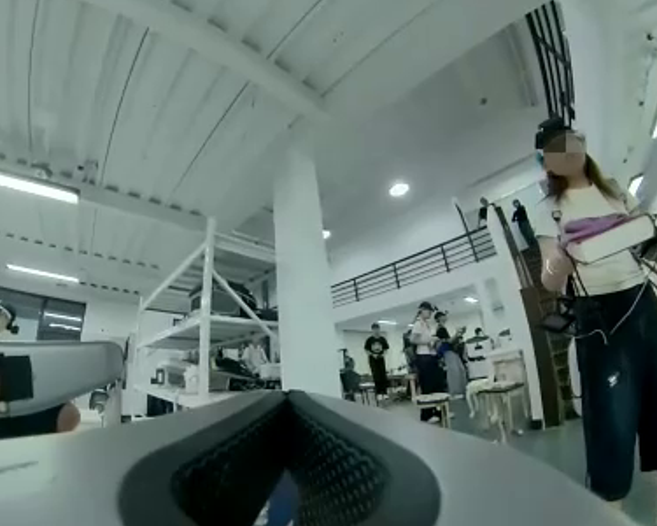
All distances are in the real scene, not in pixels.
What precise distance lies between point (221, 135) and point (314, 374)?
1.892m

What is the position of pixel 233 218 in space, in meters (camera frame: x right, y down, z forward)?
(-0.977, -0.471, 2.602)

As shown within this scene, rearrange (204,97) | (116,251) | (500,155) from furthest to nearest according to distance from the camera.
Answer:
(500,155), (116,251), (204,97)

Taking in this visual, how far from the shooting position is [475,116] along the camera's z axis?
208.34 inches

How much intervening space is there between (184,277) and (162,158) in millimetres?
1125

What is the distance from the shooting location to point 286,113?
183.2 centimetres

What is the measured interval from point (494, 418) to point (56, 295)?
25.382 ft

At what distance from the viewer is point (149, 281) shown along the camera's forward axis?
4210 mm

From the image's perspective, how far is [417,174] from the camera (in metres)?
6.836

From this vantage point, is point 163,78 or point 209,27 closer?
point 209,27

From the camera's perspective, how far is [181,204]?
257.7 centimetres

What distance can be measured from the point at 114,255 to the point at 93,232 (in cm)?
71.8

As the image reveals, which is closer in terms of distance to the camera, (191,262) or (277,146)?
(191,262)

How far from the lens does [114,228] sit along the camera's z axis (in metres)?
2.718

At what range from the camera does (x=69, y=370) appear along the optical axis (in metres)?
0.085

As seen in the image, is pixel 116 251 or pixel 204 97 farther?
pixel 116 251

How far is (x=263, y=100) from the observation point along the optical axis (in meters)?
1.699

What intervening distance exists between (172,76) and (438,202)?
722.3 cm

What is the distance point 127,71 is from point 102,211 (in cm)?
189.8

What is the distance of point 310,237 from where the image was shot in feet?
5.475

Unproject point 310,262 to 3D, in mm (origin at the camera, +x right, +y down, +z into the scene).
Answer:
(-105, -6, 1595)

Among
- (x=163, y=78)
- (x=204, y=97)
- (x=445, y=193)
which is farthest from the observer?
(x=445, y=193)

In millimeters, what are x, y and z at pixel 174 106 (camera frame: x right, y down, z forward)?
(-1083, -1151, 1543)
